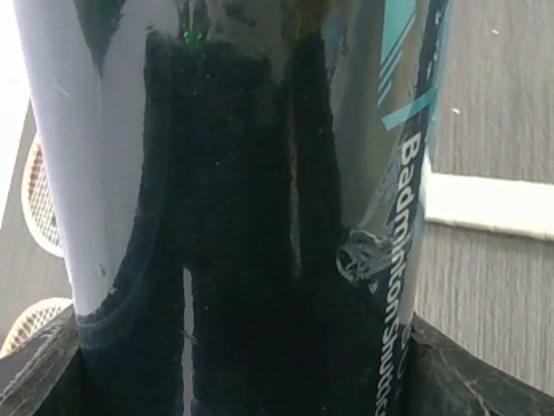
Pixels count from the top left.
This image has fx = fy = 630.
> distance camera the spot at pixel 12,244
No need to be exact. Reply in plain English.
Somewhere near 70 centimeters.
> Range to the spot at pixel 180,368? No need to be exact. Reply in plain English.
10 centimeters or so.
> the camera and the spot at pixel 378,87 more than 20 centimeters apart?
No.
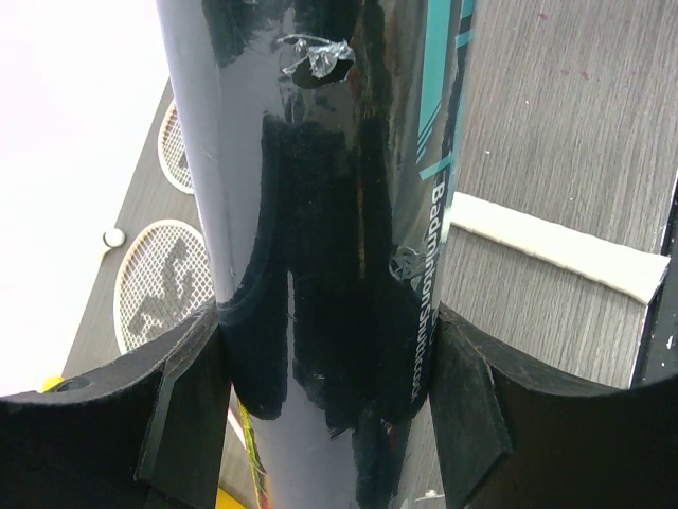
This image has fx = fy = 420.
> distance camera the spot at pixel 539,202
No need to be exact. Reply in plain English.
Somewhere near 31 centimeters.
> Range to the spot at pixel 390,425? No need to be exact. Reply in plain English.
12 centimeters or so.
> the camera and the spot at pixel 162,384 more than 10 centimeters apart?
No.
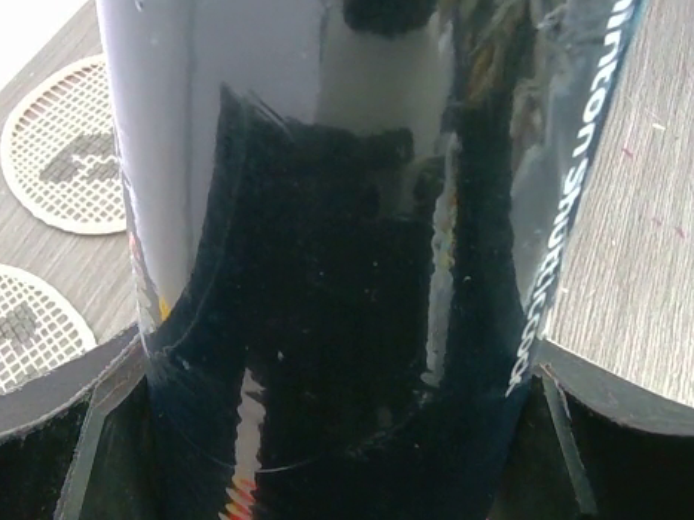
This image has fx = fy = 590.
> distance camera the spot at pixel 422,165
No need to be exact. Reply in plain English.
Somewhere near 6 centimeters.
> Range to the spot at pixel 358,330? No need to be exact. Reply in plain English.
7 centimeters or so.
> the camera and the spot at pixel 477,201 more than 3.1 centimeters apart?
Yes.
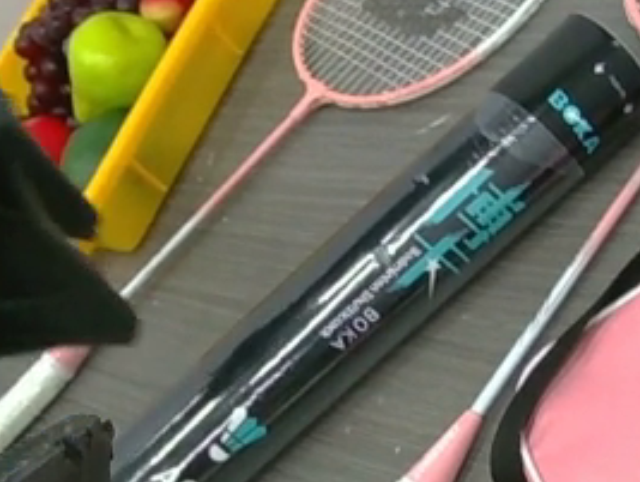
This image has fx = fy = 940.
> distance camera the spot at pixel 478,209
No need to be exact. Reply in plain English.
Somewhere near 46 centimeters.
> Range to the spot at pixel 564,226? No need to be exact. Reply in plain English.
48 centimeters or so.
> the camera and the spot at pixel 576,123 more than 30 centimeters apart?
Yes.
